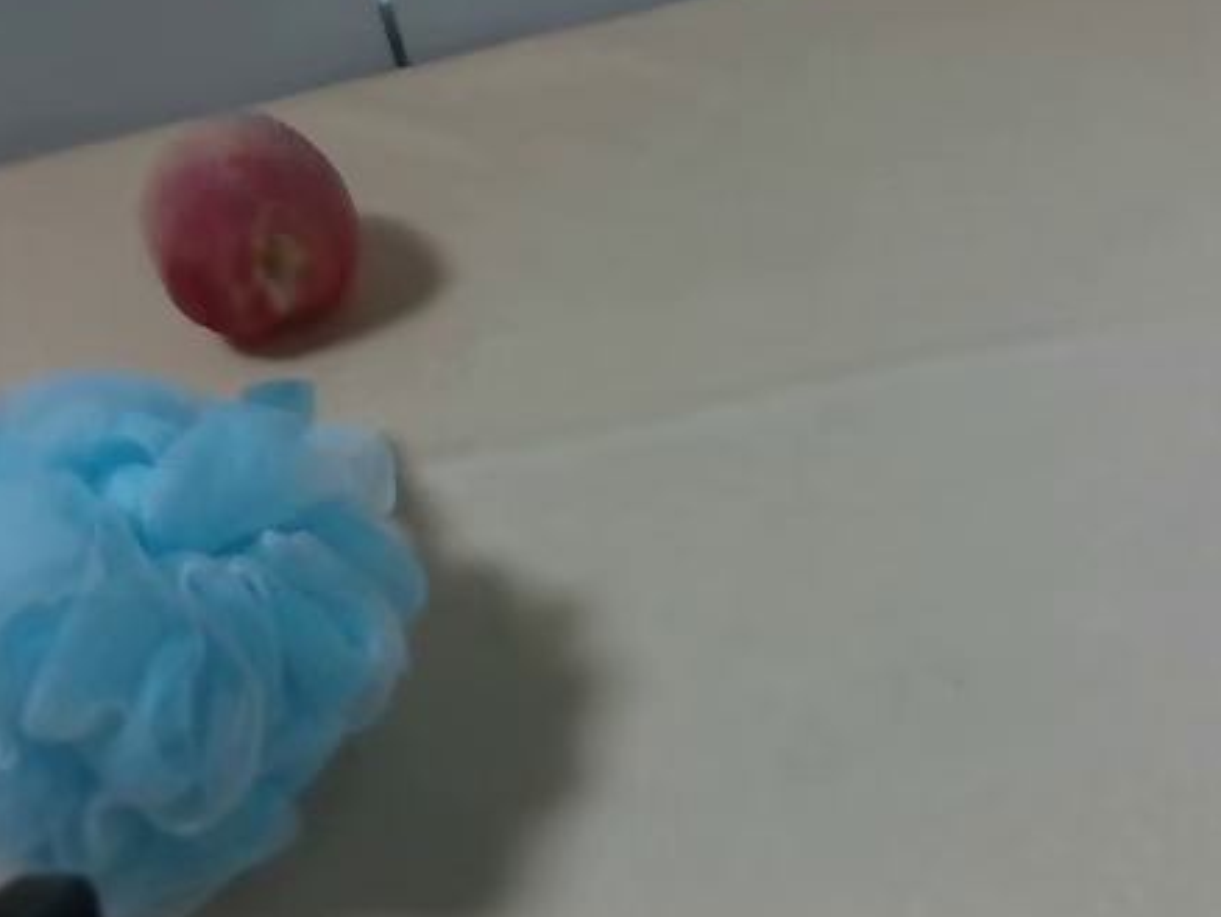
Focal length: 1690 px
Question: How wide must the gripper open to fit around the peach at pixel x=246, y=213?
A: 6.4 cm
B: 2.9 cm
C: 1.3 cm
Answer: A

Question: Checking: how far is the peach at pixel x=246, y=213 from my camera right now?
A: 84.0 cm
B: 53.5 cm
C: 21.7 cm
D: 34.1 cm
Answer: B

